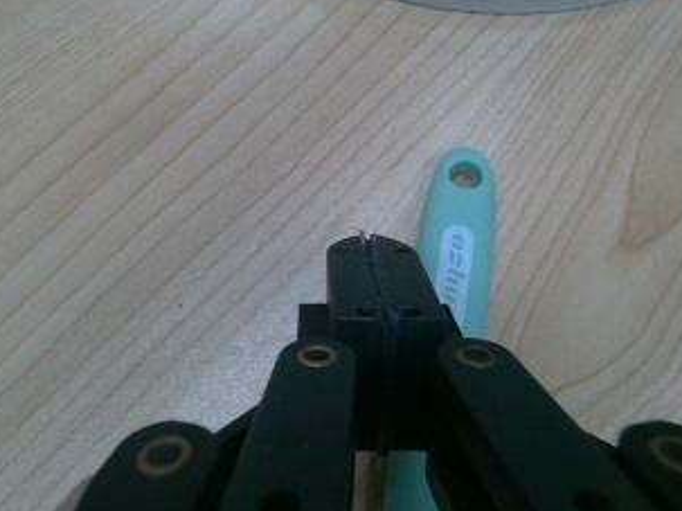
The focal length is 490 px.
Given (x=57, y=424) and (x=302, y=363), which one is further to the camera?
(x=57, y=424)

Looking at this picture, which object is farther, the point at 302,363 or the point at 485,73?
the point at 485,73

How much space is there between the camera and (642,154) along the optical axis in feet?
0.418

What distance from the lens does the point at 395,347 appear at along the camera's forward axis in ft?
0.252

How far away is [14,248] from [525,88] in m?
0.141

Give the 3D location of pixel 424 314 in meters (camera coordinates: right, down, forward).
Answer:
(0.013, 0.009, 0.078)

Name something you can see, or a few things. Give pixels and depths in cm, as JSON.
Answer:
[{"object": "utensil handle", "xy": [458, 244], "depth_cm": 11.1}]

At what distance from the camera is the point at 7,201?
0.125 m

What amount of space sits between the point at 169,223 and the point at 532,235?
0.090m

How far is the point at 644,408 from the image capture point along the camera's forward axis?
108 mm

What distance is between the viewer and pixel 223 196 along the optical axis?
12.5 centimetres

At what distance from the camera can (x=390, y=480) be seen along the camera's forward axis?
8.3 cm

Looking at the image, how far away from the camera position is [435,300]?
0.265 feet

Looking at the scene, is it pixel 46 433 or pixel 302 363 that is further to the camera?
pixel 46 433

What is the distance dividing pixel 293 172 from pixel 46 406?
8.1 centimetres

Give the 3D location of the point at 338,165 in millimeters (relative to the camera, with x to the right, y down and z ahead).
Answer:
(-1, -23, 127)

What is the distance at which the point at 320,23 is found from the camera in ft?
0.467
